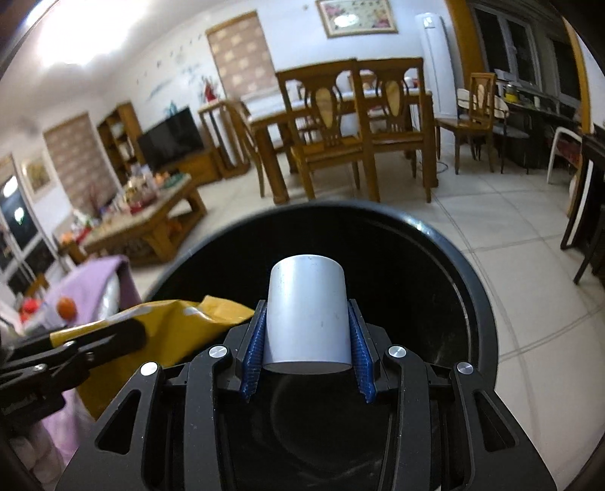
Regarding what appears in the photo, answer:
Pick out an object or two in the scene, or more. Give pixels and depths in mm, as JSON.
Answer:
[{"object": "low coffee table", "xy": [143, 223], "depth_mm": 1501}, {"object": "wrapper", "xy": [181, 321], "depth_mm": 137}, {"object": "white paper cup", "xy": [308, 313], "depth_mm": 92}]

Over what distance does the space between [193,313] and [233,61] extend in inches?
147.09

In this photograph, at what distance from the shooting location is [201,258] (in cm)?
23.1

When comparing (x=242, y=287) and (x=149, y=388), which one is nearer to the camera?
(x=149, y=388)

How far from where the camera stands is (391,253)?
205 millimetres

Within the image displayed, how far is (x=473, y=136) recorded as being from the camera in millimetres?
1912

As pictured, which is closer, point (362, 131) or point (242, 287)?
point (242, 287)

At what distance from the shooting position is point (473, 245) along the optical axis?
1118 millimetres

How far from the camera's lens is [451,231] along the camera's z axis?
4.118ft

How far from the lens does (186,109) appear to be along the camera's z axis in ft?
8.430

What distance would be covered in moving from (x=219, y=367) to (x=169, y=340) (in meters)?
0.086

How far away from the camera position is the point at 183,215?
2.169 metres

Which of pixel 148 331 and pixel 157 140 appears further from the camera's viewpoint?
pixel 157 140

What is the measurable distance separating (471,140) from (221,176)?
3308mm

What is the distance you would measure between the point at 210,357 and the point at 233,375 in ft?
0.033

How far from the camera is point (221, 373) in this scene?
0.224ft

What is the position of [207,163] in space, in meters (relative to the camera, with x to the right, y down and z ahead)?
(-1.361, -1.255, 2.949)

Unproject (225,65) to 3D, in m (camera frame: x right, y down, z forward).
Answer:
(-1.137, -2.731, 2.466)
